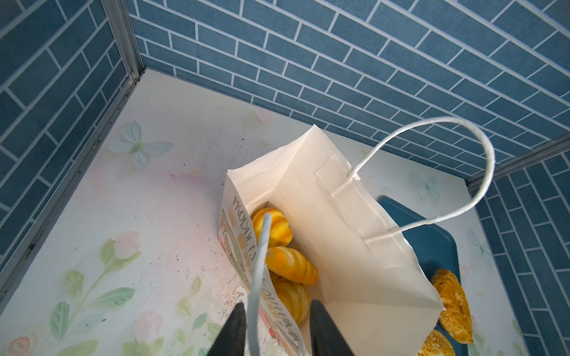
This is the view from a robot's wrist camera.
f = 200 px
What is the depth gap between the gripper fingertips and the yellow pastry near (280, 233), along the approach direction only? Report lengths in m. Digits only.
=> 0.203
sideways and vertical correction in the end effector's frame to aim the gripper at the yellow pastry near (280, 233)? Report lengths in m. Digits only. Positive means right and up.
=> [0.007, -0.112]
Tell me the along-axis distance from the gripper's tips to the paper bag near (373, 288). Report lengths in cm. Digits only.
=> 10.6
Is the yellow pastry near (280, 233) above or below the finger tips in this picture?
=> Above.
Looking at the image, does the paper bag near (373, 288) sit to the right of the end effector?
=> Yes.
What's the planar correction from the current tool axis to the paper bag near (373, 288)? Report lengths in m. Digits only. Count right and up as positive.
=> [0.118, -0.116]
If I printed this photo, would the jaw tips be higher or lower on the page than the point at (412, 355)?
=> Higher.
